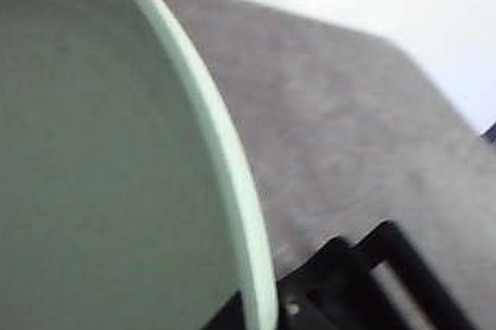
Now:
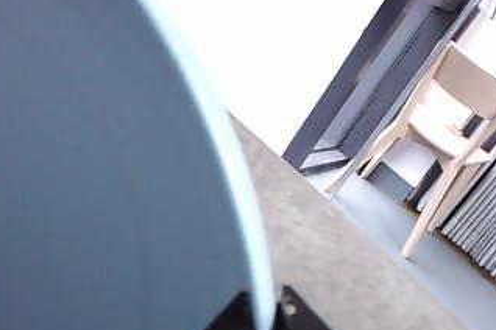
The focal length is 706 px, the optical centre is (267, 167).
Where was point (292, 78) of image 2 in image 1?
[495, 83]
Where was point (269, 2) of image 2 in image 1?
out of view
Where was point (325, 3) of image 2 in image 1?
out of view
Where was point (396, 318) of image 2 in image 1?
out of view
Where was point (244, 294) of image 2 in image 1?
on the gripper
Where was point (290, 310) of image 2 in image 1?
on the gripper
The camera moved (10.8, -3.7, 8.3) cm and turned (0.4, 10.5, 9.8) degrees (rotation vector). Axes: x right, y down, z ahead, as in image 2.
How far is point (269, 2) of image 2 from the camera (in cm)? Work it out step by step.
Same point in image 1: out of view, so can't triangulate
Depth ≈ 114.6 cm
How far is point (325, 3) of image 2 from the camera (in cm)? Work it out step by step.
Same point in image 1: out of view, so can't triangulate
Depth ≈ 131.6 cm
